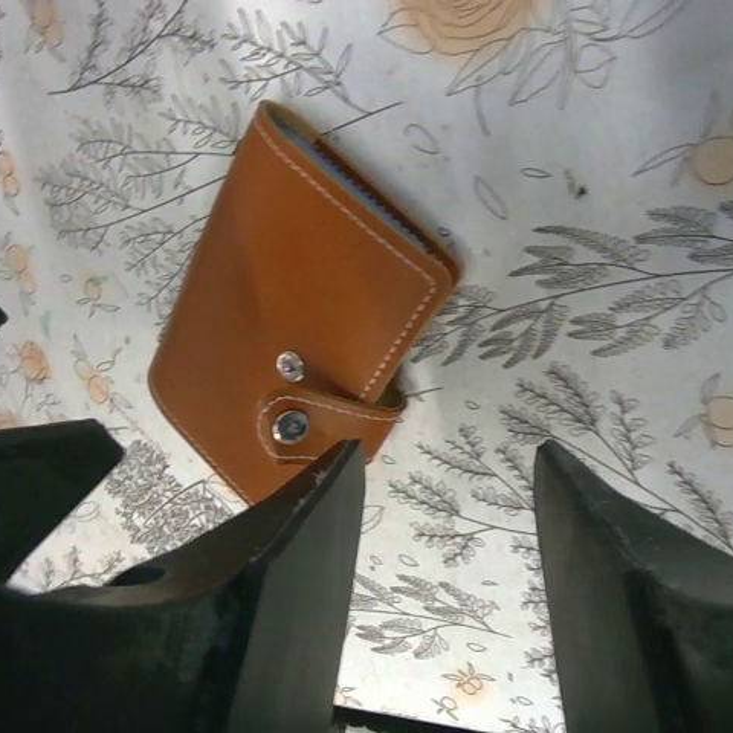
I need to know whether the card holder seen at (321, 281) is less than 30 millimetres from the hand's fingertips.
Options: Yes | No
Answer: No
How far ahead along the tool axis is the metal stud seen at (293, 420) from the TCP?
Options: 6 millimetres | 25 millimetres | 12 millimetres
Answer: 25 millimetres
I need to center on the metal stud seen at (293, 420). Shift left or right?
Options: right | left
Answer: left
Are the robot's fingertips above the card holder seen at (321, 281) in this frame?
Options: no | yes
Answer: no
